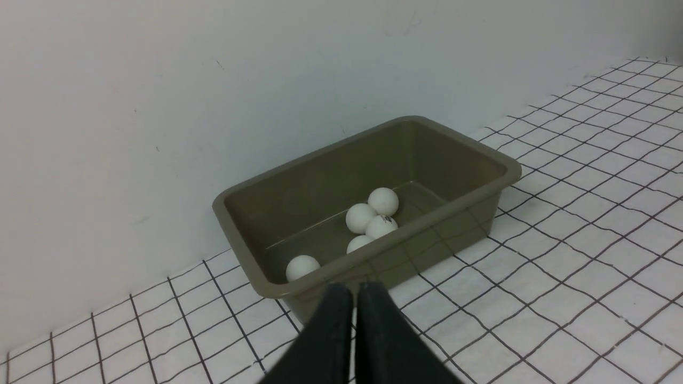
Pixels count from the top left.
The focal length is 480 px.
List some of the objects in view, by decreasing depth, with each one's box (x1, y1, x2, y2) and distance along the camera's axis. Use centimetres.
olive green bin: [213, 116, 521, 323]; 62.4 cm
white ball: [368, 187, 399, 216]; 59.5 cm
white ball: [345, 203, 377, 235]; 59.1 cm
white ball: [366, 215, 398, 239]; 55.6 cm
white ball: [346, 235, 374, 254]; 53.8 cm
white ball: [285, 255, 320, 282]; 52.9 cm

